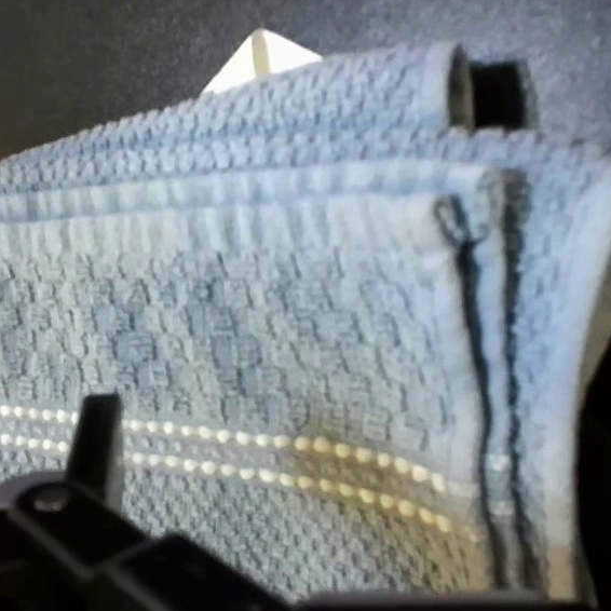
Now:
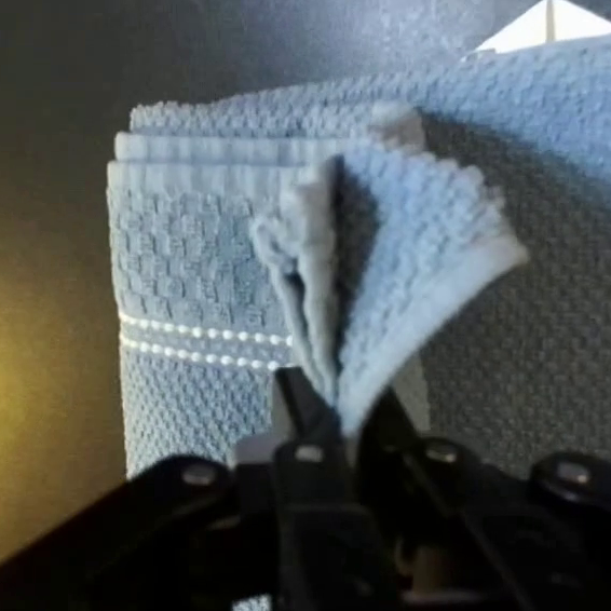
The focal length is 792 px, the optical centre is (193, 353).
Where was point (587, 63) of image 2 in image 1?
[267, 95]
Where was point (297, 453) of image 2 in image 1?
on the gripper
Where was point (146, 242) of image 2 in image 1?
out of view
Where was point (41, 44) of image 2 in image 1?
out of view
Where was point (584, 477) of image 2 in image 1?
on the gripper
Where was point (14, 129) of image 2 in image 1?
out of view
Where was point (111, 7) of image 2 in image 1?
out of view
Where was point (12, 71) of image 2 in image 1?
out of view
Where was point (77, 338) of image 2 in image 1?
out of view
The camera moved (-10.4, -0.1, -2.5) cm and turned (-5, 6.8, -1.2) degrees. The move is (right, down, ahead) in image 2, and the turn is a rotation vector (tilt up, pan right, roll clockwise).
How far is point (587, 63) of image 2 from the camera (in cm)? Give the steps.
Same point in image 1: (267, 95)
Lens distortion: small
Corrected for the turn = (267, 95) rotated by (5, -6.8, 1.2) degrees = (180, 18)
Shift in x = 180 − 587 = -407 px
Pixels from centre = 180 − 193 = -13 px
Depth = (focal length × move right − pixels from centre × move ahead) / shift = (792 × (-10.4) − (-13) × (-2.5)) / (-407) = (-8236.8 − 32.5) / (-407) = -8269.3 / (-407) = 20.3 cm
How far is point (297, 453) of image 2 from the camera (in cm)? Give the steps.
Same point in image 1: it moves with the camera, so can't triangulate
Estimated depth ≈ 12.9 cm
